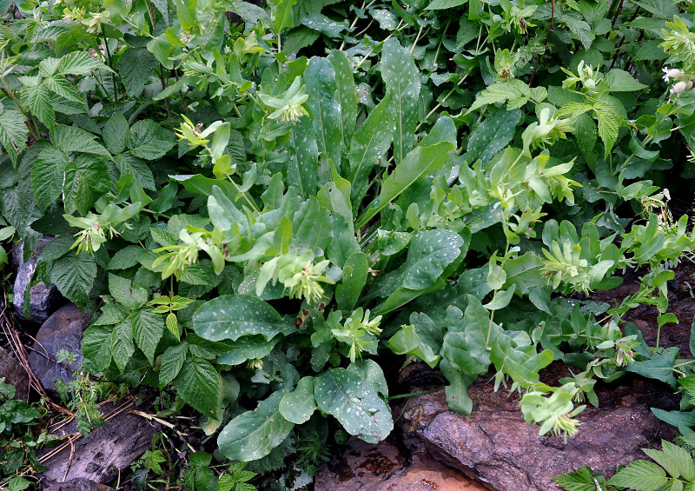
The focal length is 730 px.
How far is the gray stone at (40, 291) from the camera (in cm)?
100.8
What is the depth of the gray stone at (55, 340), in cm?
97.3
